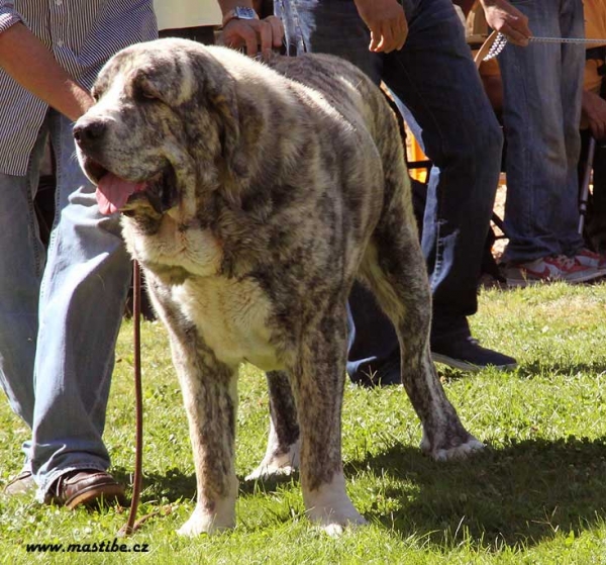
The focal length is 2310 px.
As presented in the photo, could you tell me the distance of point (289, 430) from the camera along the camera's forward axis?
361 inches

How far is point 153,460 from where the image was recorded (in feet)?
31.4

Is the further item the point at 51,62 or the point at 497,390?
the point at 497,390

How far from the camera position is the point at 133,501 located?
7.51 meters

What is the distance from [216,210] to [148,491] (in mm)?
2084

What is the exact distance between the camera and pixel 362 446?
30.6ft

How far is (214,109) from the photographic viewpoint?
685 centimetres

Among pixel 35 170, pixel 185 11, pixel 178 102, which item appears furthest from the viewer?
pixel 185 11

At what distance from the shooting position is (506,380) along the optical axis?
1095 cm

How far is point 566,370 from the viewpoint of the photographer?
11.4 m

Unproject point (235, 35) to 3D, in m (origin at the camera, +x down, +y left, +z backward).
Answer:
(-0.92, 0.25, -8.58)

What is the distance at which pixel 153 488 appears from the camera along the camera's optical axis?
886cm

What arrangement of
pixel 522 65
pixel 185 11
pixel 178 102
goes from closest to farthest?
pixel 178 102 → pixel 185 11 → pixel 522 65

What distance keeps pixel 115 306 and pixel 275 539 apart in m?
1.82

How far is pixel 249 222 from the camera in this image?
698 cm

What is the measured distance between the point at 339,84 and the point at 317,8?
6.50 ft

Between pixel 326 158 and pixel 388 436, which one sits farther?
pixel 388 436

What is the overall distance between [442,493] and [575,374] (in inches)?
132

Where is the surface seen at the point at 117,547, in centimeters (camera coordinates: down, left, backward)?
(83, 58, -721)

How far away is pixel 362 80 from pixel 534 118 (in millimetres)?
7307

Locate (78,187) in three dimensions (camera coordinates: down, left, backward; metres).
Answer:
(-0.35, 0.83, -8.54)

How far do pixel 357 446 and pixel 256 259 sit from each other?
2419 millimetres
